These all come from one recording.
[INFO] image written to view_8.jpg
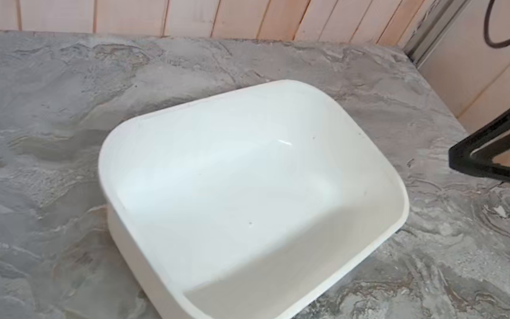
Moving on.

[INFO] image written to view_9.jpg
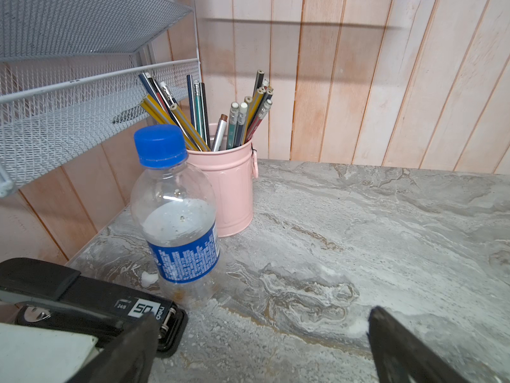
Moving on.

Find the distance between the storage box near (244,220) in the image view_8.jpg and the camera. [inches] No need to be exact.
13 inches
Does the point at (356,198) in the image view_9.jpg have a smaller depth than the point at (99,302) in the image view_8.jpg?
no
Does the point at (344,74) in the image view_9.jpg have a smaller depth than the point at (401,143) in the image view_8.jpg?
yes
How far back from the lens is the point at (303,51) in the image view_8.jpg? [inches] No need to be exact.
22 inches
